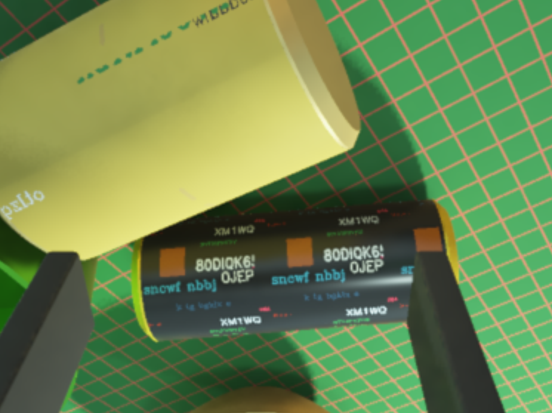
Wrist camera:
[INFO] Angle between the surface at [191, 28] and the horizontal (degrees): 46
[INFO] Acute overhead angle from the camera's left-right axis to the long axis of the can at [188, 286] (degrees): 6
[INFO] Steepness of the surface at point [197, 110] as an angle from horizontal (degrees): 16
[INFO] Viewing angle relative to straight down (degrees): 39
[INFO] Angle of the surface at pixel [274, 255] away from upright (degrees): 30
